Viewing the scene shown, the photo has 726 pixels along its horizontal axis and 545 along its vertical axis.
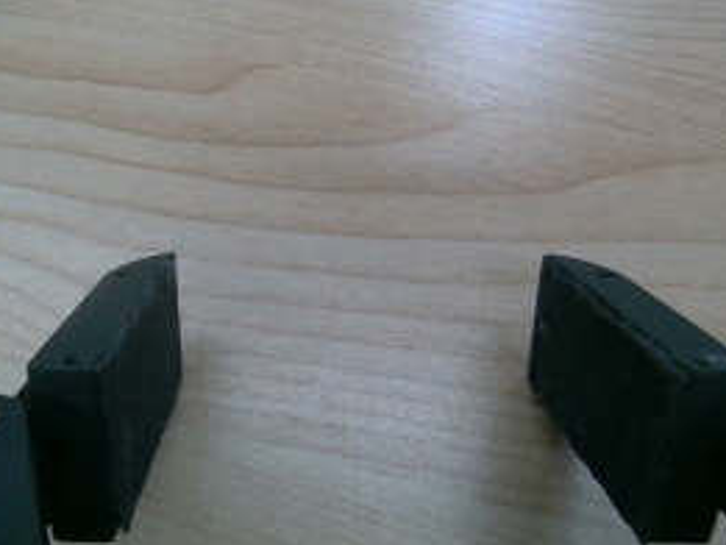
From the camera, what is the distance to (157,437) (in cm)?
8.0

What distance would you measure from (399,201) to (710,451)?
74mm

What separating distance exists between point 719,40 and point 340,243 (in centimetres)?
11.4

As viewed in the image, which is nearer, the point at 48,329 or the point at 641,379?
the point at 641,379

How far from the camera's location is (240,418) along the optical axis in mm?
102

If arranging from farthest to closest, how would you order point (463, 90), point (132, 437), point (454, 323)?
point (463, 90), point (454, 323), point (132, 437)

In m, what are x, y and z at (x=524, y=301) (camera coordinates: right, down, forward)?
(0.030, 0.005, 0.117)

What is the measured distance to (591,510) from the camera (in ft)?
0.327

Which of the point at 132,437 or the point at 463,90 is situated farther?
the point at 463,90

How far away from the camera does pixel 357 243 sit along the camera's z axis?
12.1cm

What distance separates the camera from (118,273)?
3.24 inches

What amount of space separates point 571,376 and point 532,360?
0.024 meters

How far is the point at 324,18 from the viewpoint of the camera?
15.3 cm

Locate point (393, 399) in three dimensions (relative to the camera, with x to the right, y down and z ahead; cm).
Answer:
(0.5, 2.2, 10.6)

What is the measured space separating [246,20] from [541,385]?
11.2 centimetres

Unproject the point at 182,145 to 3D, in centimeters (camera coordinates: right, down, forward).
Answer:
(-4.0, -2.8, 12.9)

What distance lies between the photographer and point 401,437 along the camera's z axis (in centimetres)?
10.3

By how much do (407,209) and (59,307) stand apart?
7.1 centimetres

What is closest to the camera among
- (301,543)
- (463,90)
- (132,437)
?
(132,437)

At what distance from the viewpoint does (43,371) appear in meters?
0.060

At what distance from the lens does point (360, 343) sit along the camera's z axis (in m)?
0.110

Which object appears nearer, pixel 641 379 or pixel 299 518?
pixel 641 379
